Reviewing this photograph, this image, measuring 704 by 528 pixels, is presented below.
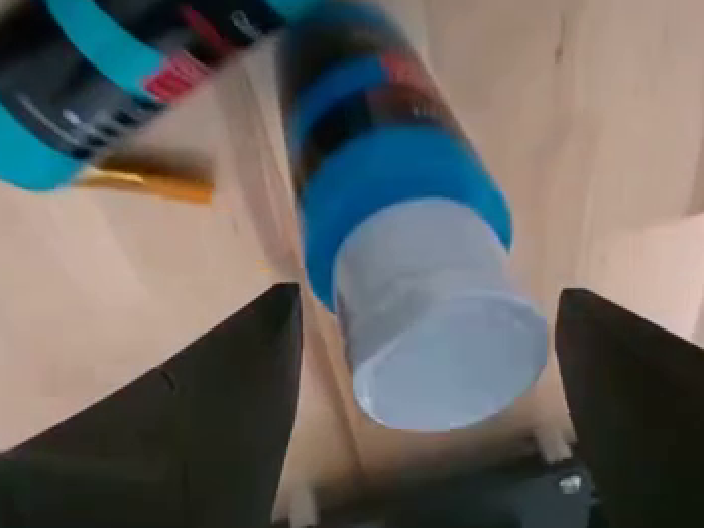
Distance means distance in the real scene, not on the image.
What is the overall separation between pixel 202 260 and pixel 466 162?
11.1 cm

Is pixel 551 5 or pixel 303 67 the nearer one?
pixel 303 67

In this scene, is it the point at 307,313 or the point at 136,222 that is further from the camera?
the point at 307,313

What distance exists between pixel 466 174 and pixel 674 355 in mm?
38

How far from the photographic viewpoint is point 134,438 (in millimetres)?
62

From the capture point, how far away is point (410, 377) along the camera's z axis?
83 mm

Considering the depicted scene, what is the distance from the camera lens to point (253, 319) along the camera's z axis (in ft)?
0.301

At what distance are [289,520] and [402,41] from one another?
204 millimetres

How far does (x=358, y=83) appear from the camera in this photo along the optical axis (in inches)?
4.50

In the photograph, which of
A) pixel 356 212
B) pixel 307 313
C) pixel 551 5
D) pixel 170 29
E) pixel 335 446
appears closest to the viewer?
pixel 356 212

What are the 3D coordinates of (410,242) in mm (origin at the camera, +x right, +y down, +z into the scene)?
(8, -3, 85)

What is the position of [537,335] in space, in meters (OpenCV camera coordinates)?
(0.024, 0.009, 0.083)

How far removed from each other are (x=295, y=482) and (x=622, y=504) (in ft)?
0.649

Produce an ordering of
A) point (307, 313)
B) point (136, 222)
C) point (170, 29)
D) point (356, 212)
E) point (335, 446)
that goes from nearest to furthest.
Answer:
point (356, 212), point (170, 29), point (136, 222), point (307, 313), point (335, 446)

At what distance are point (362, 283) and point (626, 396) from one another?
3.7cm

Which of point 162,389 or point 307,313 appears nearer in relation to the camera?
point 162,389

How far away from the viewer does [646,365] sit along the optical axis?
0.077 meters

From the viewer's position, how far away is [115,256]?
0.186m

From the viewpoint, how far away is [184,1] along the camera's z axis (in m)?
0.119

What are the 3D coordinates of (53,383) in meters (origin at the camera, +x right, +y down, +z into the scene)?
(-0.094, 0.038, 0.212)

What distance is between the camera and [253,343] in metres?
0.083

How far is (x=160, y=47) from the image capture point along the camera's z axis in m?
0.124

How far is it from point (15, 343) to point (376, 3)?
5.69 inches
